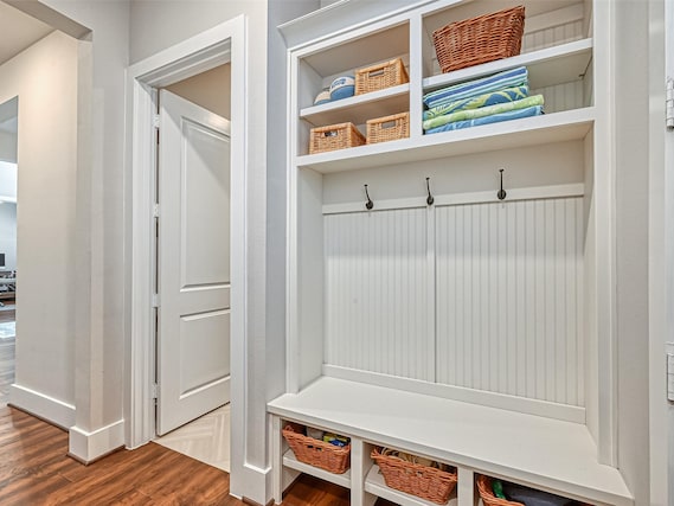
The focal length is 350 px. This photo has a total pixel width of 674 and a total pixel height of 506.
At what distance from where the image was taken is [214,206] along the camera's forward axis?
2523 mm

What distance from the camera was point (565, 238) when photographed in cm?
140

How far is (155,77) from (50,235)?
1.35m

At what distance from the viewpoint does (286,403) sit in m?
1.59

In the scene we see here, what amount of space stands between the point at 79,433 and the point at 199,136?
74.1 inches

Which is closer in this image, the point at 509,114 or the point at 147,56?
the point at 509,114

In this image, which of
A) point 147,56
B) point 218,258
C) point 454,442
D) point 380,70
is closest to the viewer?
point 454,442

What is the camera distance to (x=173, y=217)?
2214 millimetres

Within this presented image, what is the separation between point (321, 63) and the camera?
180 centimetres

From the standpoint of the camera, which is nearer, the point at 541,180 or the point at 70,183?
the point at 541,180

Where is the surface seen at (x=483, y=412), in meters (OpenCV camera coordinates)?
(0.62, 0.68, 1.49)

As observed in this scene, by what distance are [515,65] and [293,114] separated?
97 centimetres

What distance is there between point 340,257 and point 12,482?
194 centimetres

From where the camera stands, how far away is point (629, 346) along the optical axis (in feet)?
3.36

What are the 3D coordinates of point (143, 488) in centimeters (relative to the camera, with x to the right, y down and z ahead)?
(-91, 112, 169)

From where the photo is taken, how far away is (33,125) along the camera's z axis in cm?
256

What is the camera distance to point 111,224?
198cm

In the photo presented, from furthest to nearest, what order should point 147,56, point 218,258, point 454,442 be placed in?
1. point 218,258
2. point 147,56
3. point 454,442

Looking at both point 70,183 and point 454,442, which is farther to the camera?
point 70,183

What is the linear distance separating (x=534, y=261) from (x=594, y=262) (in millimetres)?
256

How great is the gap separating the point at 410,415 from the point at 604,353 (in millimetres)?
743

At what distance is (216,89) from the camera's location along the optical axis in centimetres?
272

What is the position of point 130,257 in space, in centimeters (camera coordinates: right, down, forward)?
(-117, 3, 203)
